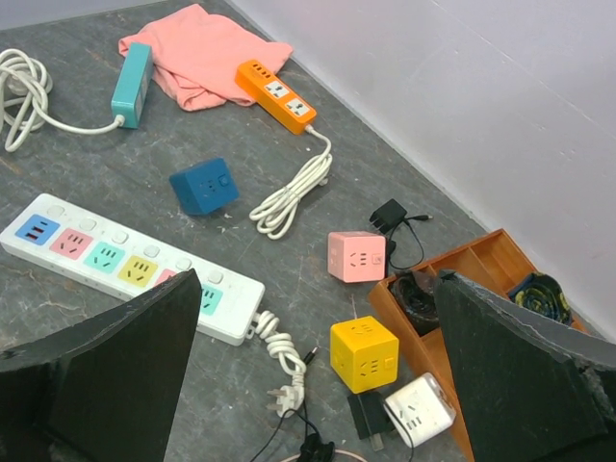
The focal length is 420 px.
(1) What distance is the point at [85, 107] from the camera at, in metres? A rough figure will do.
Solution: about 0.65 m
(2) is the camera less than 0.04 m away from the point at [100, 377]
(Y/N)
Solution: N
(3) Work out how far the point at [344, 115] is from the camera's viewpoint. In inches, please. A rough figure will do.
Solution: about 31 in
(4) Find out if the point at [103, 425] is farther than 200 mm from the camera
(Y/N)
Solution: N
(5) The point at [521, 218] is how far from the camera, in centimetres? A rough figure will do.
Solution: about 69 cm
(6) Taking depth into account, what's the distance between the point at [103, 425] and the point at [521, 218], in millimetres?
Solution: about 729 mm
